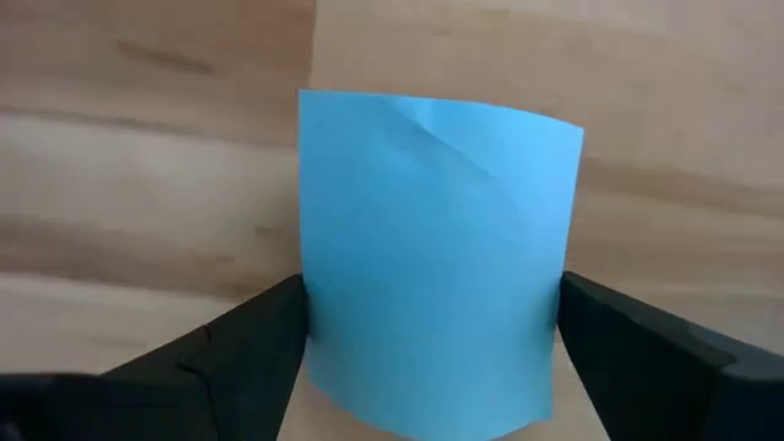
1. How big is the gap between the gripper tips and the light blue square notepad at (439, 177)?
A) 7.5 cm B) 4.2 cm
B
